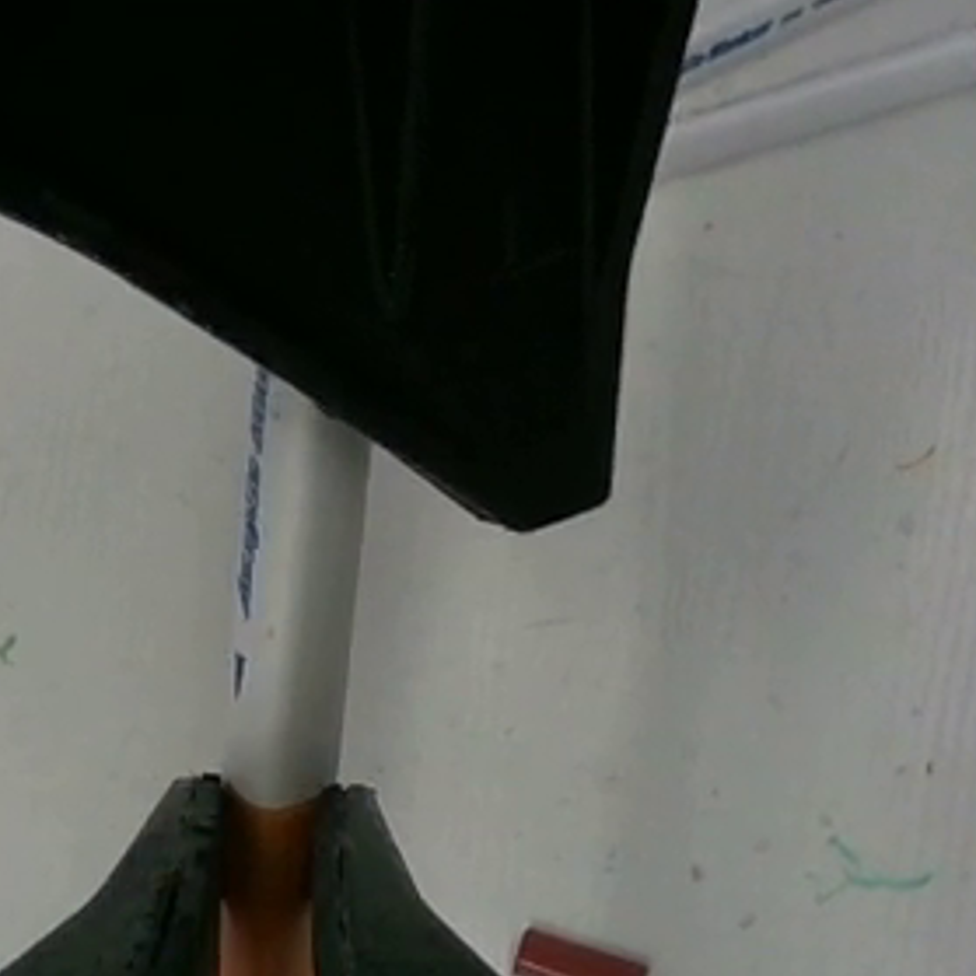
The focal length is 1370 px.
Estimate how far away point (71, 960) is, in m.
0.095
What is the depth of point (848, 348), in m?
0.322
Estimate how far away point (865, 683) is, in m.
0.316
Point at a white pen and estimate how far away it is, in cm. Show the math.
Position in the image: (299, 603)
Endpoints: (233, 713), (341, 724)
Size in pixels = sqrt((341 - 233)^2 + (724 - 713)^2) = 109 px
Physical size: about 1.1 cm
Depth = focal length * physical size / size in pixels = 1370 * 1.1 / 109 = 13.8 cm
